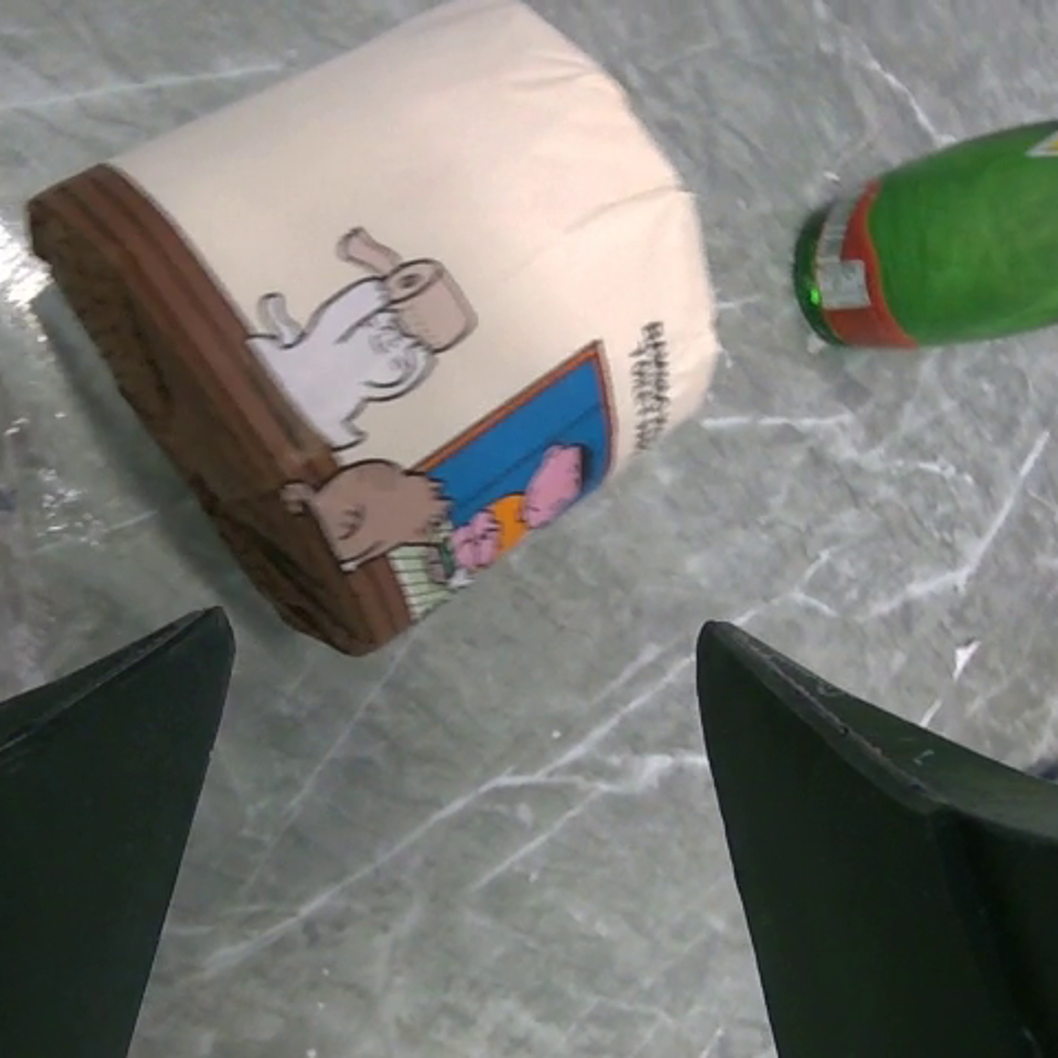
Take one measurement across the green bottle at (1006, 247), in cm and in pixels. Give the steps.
Real span ≈ 6.5 cm
Endpoints: (984, 135), (1024, 332)
Span in the image = √((1024 - 984)² + (332 - 135)²) = 201 px
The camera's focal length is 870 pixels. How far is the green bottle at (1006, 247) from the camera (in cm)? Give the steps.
Distance from the camera = focal length × real span / span in the image = 870 × 6.5 / 201 = 28.1 cm
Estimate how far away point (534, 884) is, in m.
0.301
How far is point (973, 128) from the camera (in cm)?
38.7
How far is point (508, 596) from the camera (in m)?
0.288
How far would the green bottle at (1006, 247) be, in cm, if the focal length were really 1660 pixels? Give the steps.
Distance from the camera = focal length × real span / span in the image = 1660 × 6.5 / 201 = 53.7 cm
